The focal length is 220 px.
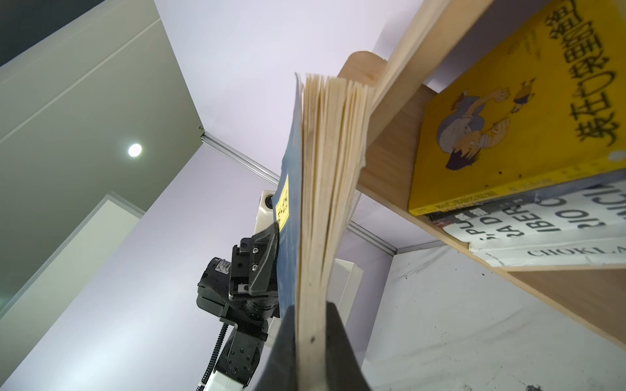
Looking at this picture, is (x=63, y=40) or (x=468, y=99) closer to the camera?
(x=468, y=99)

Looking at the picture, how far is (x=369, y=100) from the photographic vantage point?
0.08 metres

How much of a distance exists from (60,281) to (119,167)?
1335 millimetres

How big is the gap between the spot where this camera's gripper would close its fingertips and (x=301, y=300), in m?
0.03

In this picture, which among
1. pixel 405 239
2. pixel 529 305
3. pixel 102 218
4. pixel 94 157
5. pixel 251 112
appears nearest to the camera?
pixel 529 305

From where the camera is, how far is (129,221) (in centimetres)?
94.5

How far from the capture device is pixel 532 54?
16.8 centimetres

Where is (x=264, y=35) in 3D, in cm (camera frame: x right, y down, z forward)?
(-8.6, -28.1, 42.7)

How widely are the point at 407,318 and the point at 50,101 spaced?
2.10 meters

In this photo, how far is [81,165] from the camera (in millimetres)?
1586

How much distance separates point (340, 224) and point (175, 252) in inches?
34.95

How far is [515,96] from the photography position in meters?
0.17

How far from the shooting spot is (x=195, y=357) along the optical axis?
2.314 feet

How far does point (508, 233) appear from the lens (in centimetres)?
20.8

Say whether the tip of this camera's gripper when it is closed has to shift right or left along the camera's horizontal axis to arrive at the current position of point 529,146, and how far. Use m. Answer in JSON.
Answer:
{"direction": "right", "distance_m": 0.145}

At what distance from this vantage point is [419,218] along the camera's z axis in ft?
0.83

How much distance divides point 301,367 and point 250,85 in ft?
1.96

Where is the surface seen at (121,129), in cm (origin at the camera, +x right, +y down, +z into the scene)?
(-149.7, -45.3, 175.1)

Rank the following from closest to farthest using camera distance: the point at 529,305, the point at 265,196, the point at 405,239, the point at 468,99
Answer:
the point at 468,99, the point at 265,196, the point at 529,305, the point at 405,239

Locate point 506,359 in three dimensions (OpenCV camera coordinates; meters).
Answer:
(0.348, 0.281, 0.387)

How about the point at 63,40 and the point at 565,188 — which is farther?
the point at 63,40

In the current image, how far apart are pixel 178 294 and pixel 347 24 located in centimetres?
86.9

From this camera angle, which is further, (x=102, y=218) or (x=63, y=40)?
(x=63, y=40)

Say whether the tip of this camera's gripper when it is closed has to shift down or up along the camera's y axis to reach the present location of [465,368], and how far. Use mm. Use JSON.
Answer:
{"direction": "down", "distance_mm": 286}

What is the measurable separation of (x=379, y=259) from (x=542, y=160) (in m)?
0.88

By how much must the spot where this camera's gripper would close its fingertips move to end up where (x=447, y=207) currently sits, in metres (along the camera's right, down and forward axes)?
(0.131, -0.035, 0.112)

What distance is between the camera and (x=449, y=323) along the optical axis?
20.73 inches
